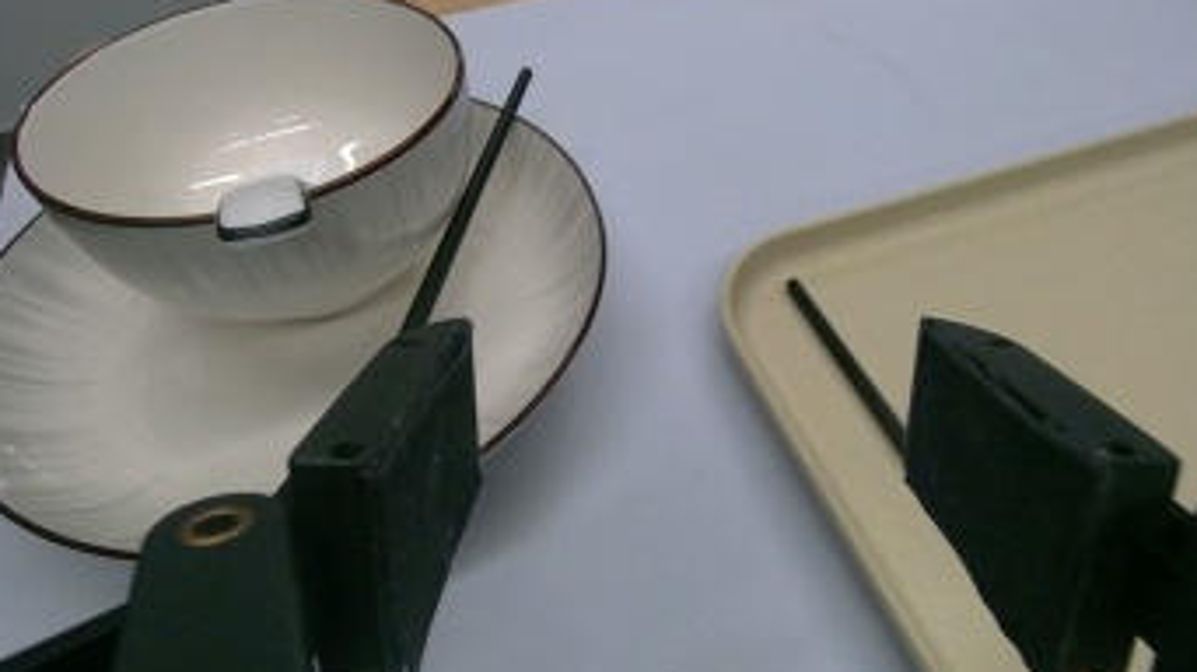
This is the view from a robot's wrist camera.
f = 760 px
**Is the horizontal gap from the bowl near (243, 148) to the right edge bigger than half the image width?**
yes

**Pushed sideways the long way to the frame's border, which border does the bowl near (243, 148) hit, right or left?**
right

